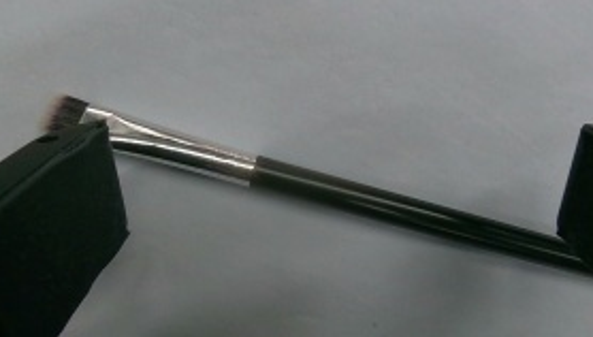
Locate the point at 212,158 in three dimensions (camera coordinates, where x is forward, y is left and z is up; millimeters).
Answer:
(111, 20, 2)

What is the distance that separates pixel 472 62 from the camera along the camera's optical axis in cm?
11.7

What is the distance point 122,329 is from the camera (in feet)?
0.354

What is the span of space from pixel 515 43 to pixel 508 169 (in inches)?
1.28

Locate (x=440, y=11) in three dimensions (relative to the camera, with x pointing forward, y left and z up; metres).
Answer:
(0.117, -0.037, 0.040)

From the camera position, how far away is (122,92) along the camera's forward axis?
0.364 ft

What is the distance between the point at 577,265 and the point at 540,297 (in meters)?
0.012

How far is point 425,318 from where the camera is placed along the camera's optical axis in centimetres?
11.2

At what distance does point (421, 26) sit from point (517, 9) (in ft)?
0.086

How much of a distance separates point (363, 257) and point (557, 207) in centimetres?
5.2

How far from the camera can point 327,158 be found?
0.113 m

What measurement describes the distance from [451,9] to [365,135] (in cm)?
3.9

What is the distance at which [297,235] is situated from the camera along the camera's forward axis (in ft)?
0.365

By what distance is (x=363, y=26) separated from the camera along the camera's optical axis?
0.115 meters

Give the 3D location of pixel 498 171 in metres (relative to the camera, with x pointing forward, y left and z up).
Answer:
(0.115, -0.051, -0.001)

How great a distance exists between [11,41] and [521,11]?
4.92 inches

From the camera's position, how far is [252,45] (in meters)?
0.113

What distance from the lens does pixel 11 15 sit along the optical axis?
111 millimetres
